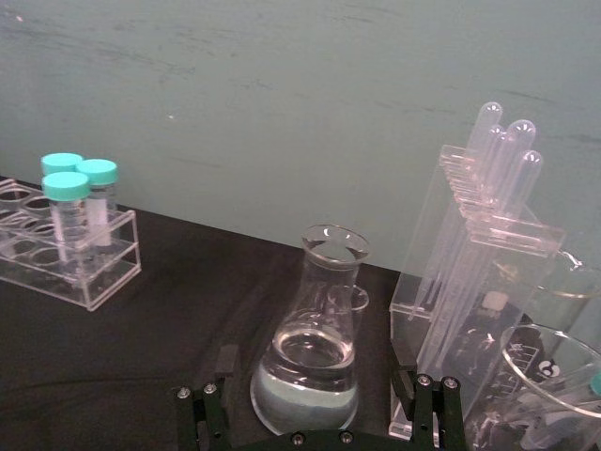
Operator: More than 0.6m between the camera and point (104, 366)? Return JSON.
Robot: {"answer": false}
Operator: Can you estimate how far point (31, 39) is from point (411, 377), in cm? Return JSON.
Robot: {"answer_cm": 92.6}
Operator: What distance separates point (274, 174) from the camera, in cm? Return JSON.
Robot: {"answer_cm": 73.5}
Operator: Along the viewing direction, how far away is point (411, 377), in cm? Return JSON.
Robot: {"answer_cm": 14.1}
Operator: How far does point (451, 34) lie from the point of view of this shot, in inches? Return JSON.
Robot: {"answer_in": 21.7}
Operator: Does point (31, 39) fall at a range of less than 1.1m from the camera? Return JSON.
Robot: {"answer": true}
